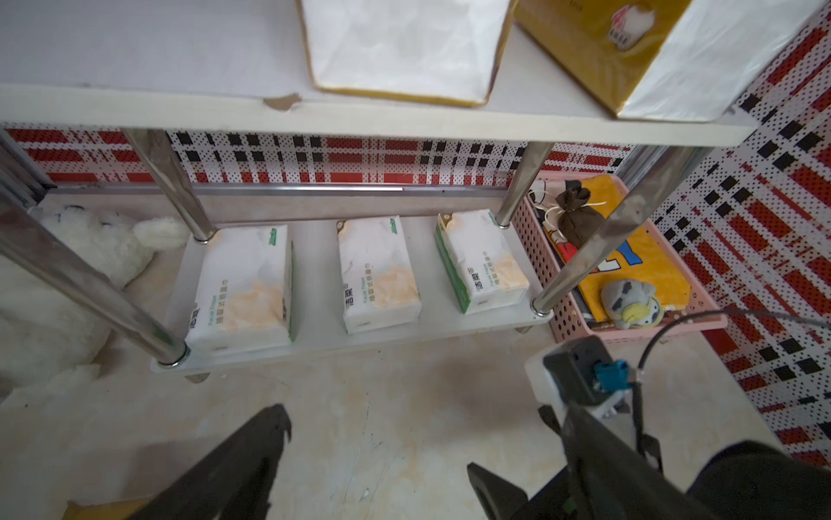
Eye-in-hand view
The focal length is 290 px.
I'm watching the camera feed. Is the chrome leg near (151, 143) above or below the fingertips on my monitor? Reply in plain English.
The chrome leg near (151, 143) appears above the fingertips in the photo.
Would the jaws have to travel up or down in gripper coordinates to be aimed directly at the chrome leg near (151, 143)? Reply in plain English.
To aim directly at the chrome leg near (151, 143), the end effector must shift, in its own frame, up.
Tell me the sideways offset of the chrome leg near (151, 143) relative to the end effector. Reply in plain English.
The side offset from the fingertips to the chrome leg near (151, 143) works out to 27.1 cm left.
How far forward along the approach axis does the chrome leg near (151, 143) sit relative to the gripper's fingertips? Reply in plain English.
The gripper's remaining advance to be level with the chrome leg near (151, 143) is 24.9 cm.
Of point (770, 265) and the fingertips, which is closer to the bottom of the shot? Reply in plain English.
The fingertips are closer to the bottom edge than point (770, 265).
